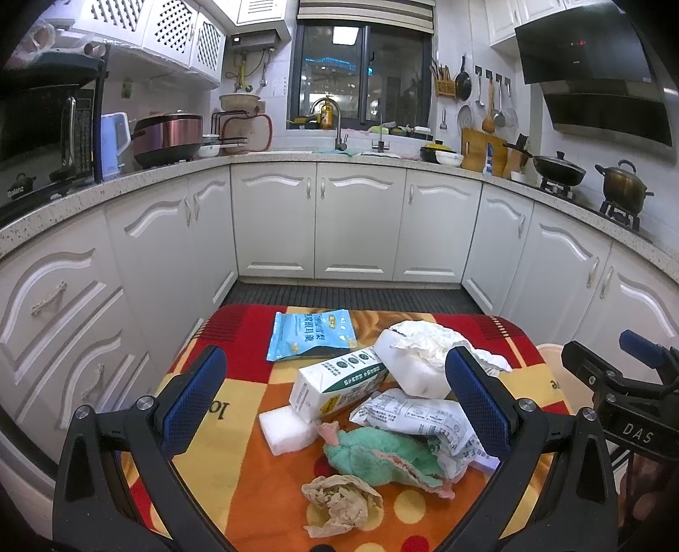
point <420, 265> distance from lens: 1.47 m
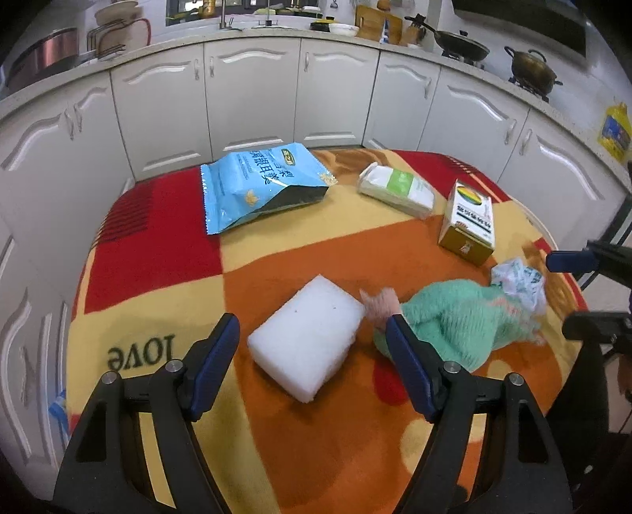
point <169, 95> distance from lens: 0.78 m
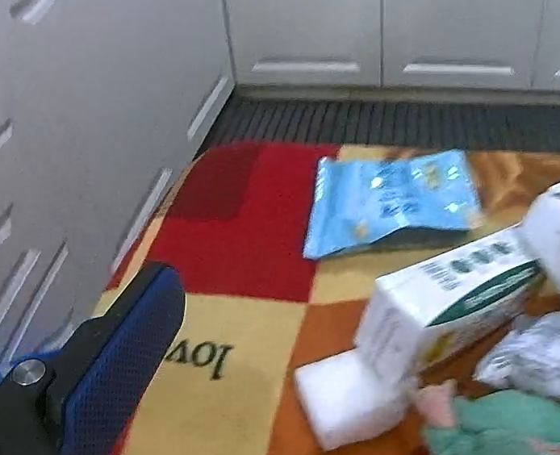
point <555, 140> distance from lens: 1.20 m
